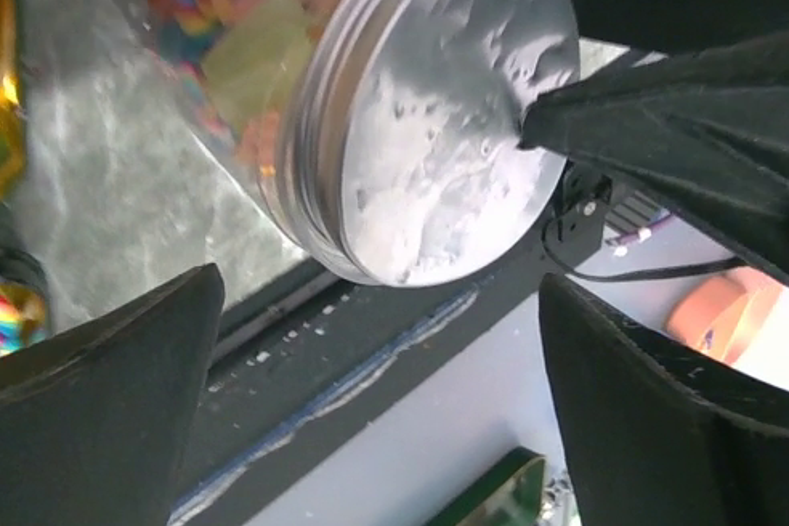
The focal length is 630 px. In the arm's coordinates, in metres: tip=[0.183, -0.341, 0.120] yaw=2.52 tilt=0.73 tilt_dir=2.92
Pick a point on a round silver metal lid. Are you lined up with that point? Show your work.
Round silver metal lid: at (433, 190)
Where the gripper would land if it went straight down: (377, 280)
Offset right in the image ≈ 0.014 m
Offset up in the image ≈ 0.021 m
Image right, in the arm's axes = (cos(yaw), sin(yaw)) = (cos(2.52), sin(2.52)) = (-0.813, 0.582)
Image up, in the arm's axes = (-sin(yaw), cos(yaw)) = (-0.582, -0.813)
Move = offset right × image right + offset up × image up = 0.014 × (-0.813, 0.582) + 0.021 × (-0.582, -0.813) = (-0.024, -0.009) m
Target = tip + move = (0.183, -0.341) + (-0.024, -0.009) = (0.159, -0.350) m
Length of the move = √((-0.024)² + (-0.009)²) = 0.026 m
Lined up (within 0.02 m)? 0.026 ≥ 0.02, so no
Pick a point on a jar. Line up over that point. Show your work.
Jar: at (356, 66)
Where the gripper would land if it went straight down: (377, 280)
Offset right in the image ≈ 0.001 m
Offset up in the image ≈ 0.051 m
Image right, in the arm's axes = (cos(yaw), sin(yaw)) = (cos(2.52), sin(2.52)) = (-0.813, 0.582)
Image up, in the arm's axes = (-sin(yaw), cos(yaw)) = (-0.582, -0.813)
Move = offset right × image right + offset up × image up = 0.001 × (-0.813, 0.582) + 0.051 × (-0.582, -0.813) = (-0.030, -0.041) m
Target = tip + move = (0.183, -0.341) + (-0.030, -0.041) = (0.153, -0.382) m
Length of the move = √((-0.030)² + (-0.041)²) = 0.051 m
Lined up before moving (within 0.02 m)? 0.051 ≥ 0.02, so no
